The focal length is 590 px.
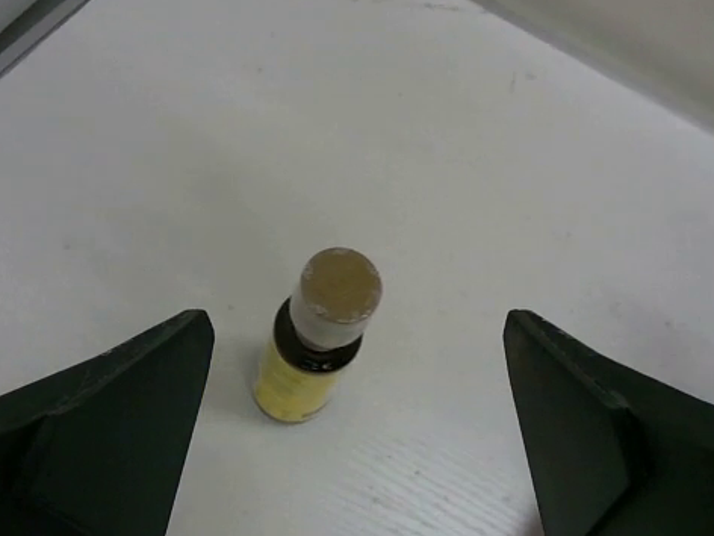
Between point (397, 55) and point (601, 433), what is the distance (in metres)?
0.41

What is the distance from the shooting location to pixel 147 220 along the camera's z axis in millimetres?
353

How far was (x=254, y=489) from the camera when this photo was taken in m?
0.31

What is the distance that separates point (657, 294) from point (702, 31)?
0.23 metres

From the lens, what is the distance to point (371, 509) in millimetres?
315

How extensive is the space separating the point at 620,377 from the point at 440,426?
25.8 centimetres

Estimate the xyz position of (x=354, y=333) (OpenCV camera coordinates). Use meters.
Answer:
(-0.001, 0.023, 0.206)

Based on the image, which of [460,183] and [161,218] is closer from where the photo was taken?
[161,218]

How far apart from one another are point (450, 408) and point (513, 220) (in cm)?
14.4

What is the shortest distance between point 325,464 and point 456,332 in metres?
0.11

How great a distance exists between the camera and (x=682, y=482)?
0.06 metres

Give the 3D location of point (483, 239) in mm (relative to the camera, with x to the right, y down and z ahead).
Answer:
(86, -19, 399)

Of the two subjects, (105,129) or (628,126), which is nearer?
(105,129)

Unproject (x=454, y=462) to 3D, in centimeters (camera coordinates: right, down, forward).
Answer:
(5.6, 11.0, 33.4)

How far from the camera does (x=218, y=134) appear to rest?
1.273 ft

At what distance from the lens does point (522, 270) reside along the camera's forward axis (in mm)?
396

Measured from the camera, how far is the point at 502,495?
0.33m

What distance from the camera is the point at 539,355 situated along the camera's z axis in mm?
118

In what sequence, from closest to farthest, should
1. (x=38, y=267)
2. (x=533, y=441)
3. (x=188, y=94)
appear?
(x=533, y=441)
(x=38, y=267)
(x=188, y=94)

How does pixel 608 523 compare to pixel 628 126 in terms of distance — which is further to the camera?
pixel 628 126

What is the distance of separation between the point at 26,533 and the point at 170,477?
0.05m

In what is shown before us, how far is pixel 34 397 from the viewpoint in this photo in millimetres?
91

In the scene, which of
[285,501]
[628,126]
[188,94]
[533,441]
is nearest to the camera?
[533,441]
